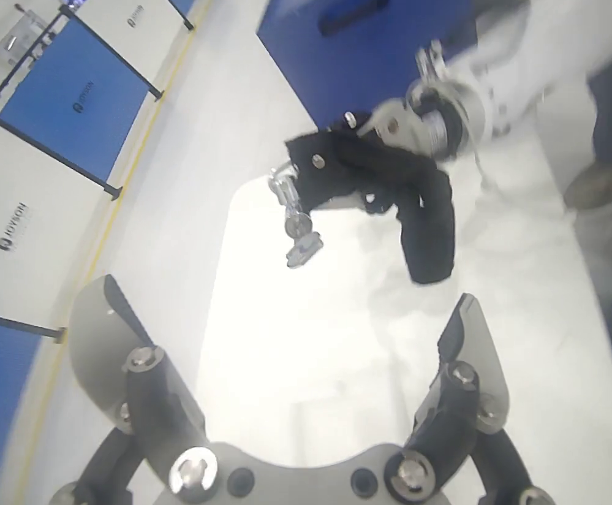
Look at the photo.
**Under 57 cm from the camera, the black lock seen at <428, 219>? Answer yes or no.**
Yes.

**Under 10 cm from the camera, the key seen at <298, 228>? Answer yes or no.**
No.

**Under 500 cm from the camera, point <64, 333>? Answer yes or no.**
Yes.

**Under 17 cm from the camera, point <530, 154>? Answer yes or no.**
No.

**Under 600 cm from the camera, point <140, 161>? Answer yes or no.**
Yes.

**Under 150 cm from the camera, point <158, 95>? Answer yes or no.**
No.

